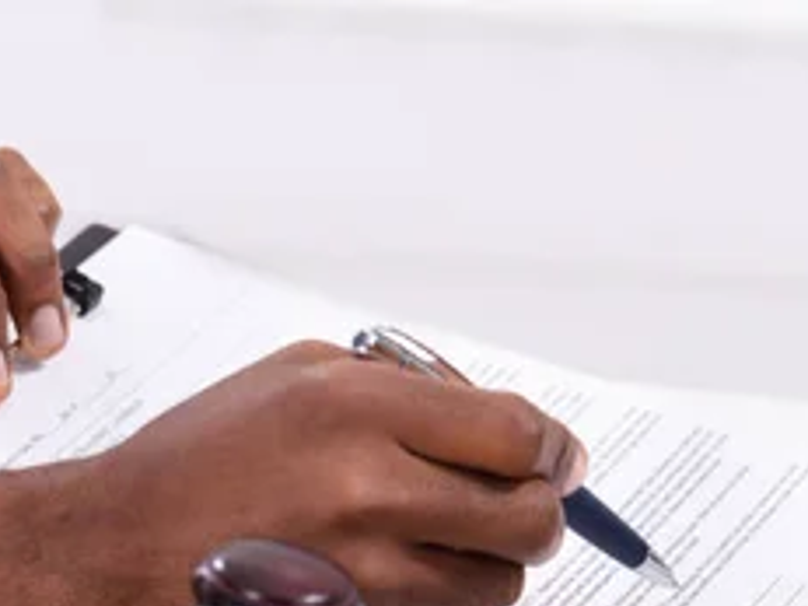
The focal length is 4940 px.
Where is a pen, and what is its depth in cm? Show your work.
Location: (575, 506)
Endpoints: (372, 327), (676, 586)
Apparent size = sqrt((676 - 372)^2 + (586 - 327)^2) = 399 px
True size: about 11.2 cm
Distance = focal length * true size / apparent size = 4940 * 11.2 / 399 = 138.7 cm
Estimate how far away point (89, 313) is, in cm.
150.0
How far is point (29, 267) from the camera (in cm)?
147.1
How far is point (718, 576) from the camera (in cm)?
142.2
